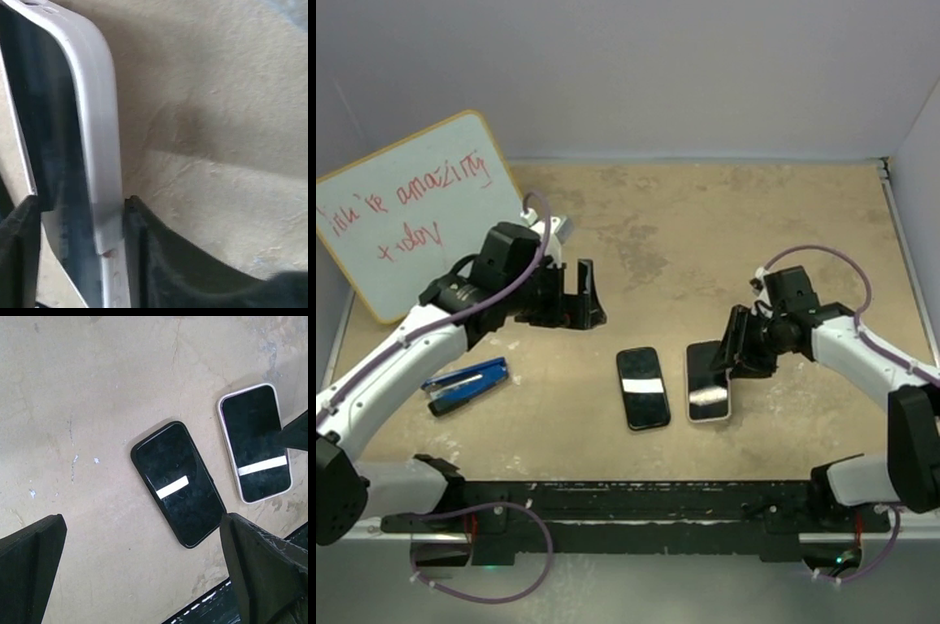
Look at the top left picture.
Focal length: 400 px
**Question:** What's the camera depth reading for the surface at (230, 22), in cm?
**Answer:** about 12.7 cm

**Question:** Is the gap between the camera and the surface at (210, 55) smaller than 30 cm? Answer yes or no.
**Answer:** yes

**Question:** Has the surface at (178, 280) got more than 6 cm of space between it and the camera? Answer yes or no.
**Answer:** yes

